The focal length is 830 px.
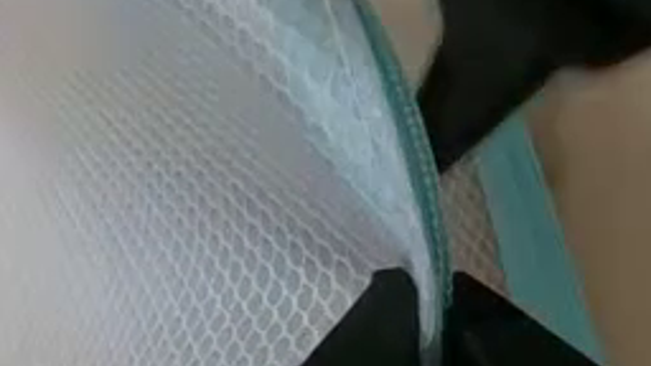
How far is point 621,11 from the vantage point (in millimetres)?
120

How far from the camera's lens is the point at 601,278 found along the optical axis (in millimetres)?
207

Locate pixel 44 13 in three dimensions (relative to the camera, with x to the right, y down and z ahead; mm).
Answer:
(-84, -51, 247)

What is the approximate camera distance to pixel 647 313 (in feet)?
0.66

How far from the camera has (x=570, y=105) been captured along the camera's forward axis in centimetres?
23.1

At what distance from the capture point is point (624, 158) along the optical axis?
22.0cm

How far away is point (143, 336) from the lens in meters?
0.21

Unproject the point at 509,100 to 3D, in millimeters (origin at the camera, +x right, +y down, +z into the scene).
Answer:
(34, -15, 151)

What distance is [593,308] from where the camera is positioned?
203 mm

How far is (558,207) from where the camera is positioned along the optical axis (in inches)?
8.61

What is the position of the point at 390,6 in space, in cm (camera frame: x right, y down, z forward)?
(2.1, -5.6, 25.9)

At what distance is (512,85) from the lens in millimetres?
147

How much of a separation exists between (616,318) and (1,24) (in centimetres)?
19.8
